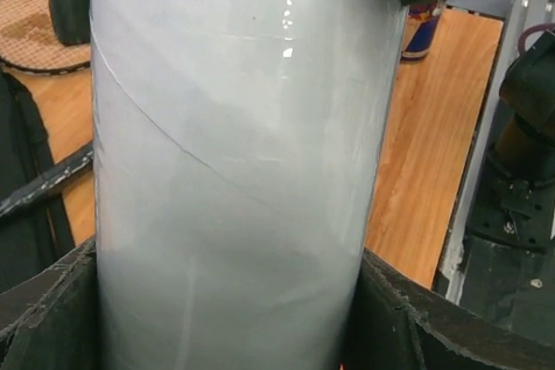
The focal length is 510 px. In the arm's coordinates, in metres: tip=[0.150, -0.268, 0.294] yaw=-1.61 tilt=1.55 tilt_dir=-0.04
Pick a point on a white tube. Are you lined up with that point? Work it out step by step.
White tube: at (248, 19)
Spot straight below the gripper: (223, 246)
Offset right in the image ≈ 0.009 m
Offset up in the image ≈ -0.008 m (as if seen from straight overhead; perspective puts the point's pixel above the landing spot)
Image right, in the arm's axes = (cos(yaw), sin(yaw)) = (cos(-1.61), sin(-1.61)) = (-0.039, -0.999)
Image up, in the arm's axes = (-sin(yaw), cos(yaw)) = (0.999, -0.039)
Move = offset right · image right + offset up · image up = 0.009 · (-0.039, -0.999) + (-0.008) · (0.999, -0.039) = (-0.008, -0.009) m
Goal = tip + move = (0.150, -0.268) + (-0.008, -0.009) = (0.142, -0.277) m
Distance to move = √((-0.008)² + (-0.009)²) = 0.012 m
Lined up (within 0.02 m)? 0.012 < 0.02, so yes
